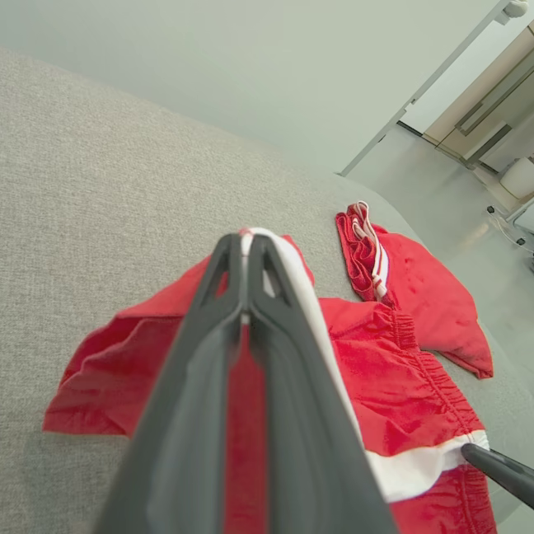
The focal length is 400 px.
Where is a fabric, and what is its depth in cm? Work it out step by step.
Position in the image: (397, 273)
Opposite edges: (337, 226), (490, 353)
Size in pixels = sqrt((490 - 337)**2 + (353 - 226)**2) = 199 px
Physical size ~ 22.2 cm
Distance from the camera = focal length * physical size / size in pixels = 400 * 22.2 / 199 = 44.6 cm
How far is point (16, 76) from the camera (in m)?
0.342
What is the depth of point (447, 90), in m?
3.341
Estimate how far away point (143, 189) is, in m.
0.319
